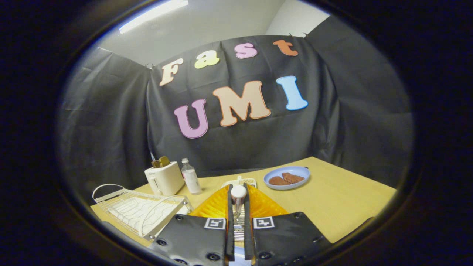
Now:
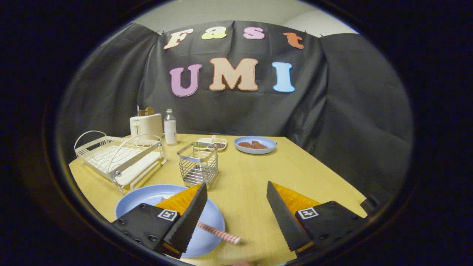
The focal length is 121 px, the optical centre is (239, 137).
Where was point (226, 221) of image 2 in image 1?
out of view
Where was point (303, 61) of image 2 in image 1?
[304, 68]
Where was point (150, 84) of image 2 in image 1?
[157, 128]
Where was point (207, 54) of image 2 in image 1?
[207, 85]
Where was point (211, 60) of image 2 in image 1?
[214, 92]
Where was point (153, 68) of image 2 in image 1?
[155, 110]
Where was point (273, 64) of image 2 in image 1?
[277, 81]
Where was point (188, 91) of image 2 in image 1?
[199, 132]
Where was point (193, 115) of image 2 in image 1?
[211, 154]
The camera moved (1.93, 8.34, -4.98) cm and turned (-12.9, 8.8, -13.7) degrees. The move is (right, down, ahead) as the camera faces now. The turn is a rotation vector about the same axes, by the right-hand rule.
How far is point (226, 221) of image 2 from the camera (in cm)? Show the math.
In image 1: out of view, so can't triangulate
Depth ~ 15.8 cm
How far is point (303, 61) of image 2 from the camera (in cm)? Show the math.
In image 1: (304, 68)
Lens distortion: too large to triangulate
Depth ~ 68.1 cm
